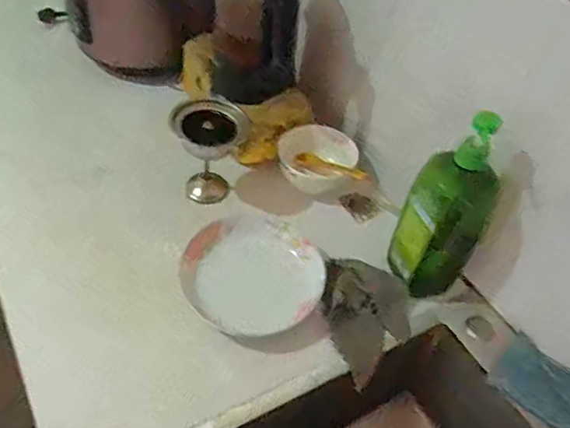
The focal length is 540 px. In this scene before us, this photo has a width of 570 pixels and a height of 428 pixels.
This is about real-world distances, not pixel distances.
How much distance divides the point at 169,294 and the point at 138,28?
536 mm

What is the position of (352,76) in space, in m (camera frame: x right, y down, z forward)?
(0.109, -0.222, 0.879)

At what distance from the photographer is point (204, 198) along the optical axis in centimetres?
85.4

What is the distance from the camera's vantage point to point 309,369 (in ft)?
2.216

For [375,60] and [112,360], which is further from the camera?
[375,60]

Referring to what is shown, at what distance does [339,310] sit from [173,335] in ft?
0.725

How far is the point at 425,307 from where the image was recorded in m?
0.744

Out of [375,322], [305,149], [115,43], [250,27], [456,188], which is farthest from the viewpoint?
[115,43]

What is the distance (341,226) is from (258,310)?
216 millimetres

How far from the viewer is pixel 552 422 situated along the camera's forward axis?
0.676 metres

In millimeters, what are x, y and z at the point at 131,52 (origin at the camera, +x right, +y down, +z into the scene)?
(-297, -311, 1028)

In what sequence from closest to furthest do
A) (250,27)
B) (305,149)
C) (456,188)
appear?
(456,188)
(250,27)
(305,149)

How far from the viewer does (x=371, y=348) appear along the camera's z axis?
0.704 meters

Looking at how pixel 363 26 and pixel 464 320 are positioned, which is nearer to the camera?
pixel 464 320

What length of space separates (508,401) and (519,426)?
3.3 centimetres

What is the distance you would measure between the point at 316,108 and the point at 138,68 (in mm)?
380

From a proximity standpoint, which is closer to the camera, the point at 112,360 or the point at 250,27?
the point at 112,360

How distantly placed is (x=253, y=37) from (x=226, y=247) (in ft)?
1.020

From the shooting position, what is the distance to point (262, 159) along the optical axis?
2.829 ft

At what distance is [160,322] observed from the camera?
0.714 m

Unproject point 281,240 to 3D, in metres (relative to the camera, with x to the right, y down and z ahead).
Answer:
(-0.006, 0.038, 0.776)

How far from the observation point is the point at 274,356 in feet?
2.233

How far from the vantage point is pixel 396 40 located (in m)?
0.829
